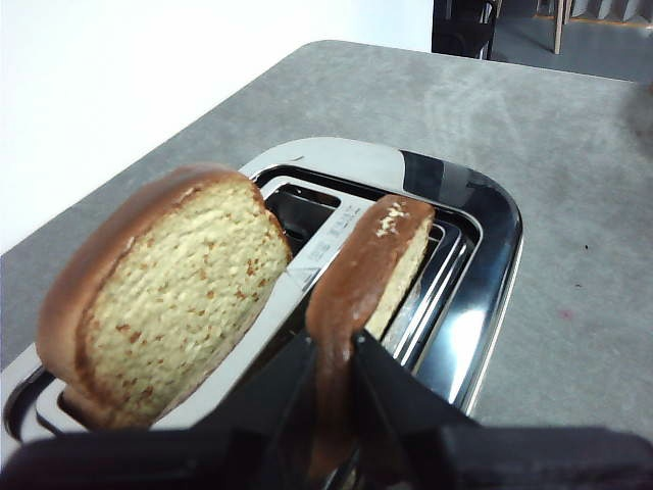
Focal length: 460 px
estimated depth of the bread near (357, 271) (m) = 0.125
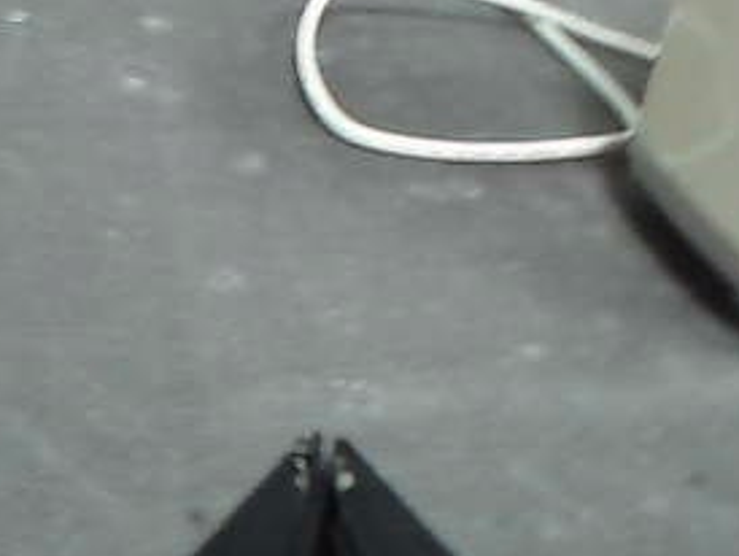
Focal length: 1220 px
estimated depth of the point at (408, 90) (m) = 0.566
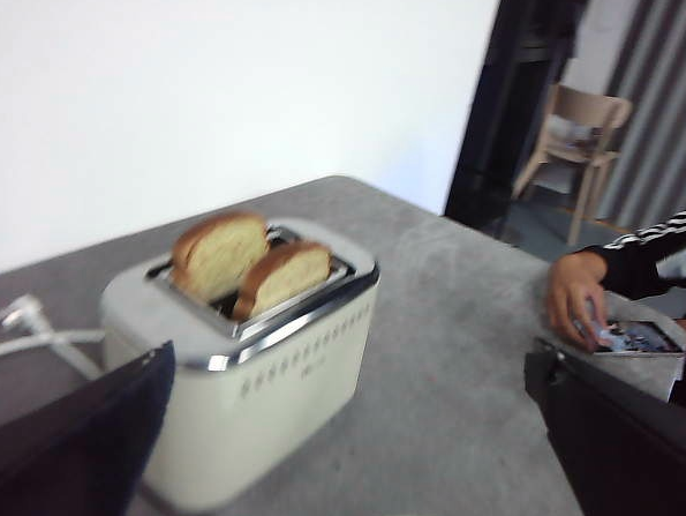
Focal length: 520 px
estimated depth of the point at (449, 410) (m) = 0.627
